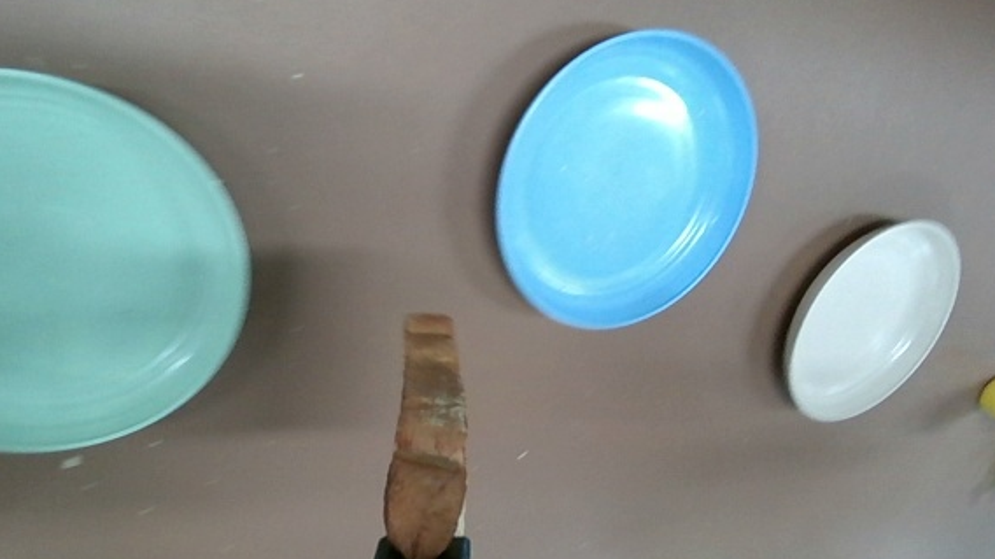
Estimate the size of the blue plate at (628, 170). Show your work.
True span ≈ 20.1 cm
Opposite edges: (555, 319), (696, 37)
Span in the image = sqrt((696 - 555)^2 + (319 - 37)^2) = 315 px
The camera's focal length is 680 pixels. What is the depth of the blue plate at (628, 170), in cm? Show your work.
Depth = focal length * true span / span in the image = 680 * 20.1 / 315 = 43.4 cm
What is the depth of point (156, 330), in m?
0.381
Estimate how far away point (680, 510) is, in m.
0.660
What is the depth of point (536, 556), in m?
0.606
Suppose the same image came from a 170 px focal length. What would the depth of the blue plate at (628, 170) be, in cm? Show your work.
Depth = focal length * true span / span in the image = 170 * 20.1 / 315 = 10.8 cm
